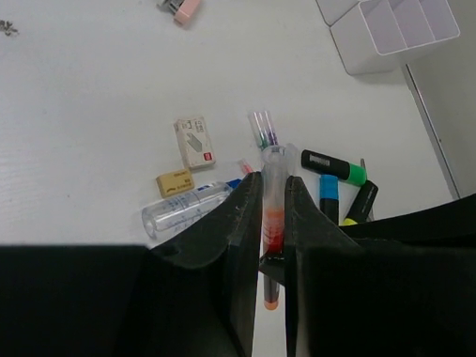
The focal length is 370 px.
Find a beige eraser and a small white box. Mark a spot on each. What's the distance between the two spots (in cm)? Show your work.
Beige eraser: at (176, 184), depth ≈ 36.7 cm
Small white box: at (195, 142), depth ≈ 39.2 cm
Difference across the image ≈ 4.4 cm
Depth difference = 39.2 - 36.7 = 2.5 cm
Distance = √(difference across the image² + depth difference²) = √(4.4² + 2.5²) = 5.1 cm
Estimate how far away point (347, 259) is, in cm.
3.5
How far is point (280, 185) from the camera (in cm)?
14.3
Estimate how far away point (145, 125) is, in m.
0.382
